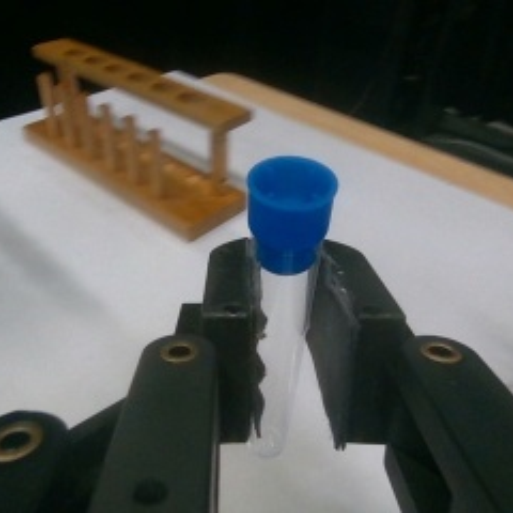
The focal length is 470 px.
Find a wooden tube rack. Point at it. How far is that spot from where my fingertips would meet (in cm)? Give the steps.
Where the fingertips would meet: pixel (272, 291), depth ≈ 11.2 cm
Wooden tube rack: pixel (184, 195), depth ≈ 37.2 cm
Ahead = object depth - fingertip depth = 37.2 - 11.2 = 26.0 cm
Right of the fingertips ≈ -4.9 cm
Down from the fingertips ≈ -5.8 cm
Straight-line distance = sqrt(ahead^2 + right^2 + down^2) = sqrt(26.0^2 + (-4.9)^2 + (-5.8)^2) = 27.1 cm
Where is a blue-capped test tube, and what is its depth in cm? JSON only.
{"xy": [291, 184], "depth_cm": 7.4}
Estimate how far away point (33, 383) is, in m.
0.25
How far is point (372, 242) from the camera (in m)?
0.36
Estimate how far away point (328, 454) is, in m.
0.23
